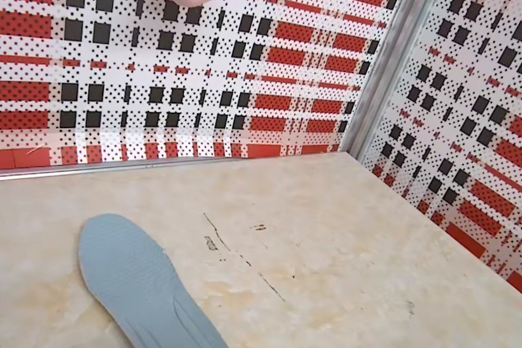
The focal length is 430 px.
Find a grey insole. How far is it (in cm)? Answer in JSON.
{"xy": [131, 277], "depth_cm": 38.7}
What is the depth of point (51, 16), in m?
0.439
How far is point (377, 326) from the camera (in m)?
0.442
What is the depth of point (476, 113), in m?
0.647
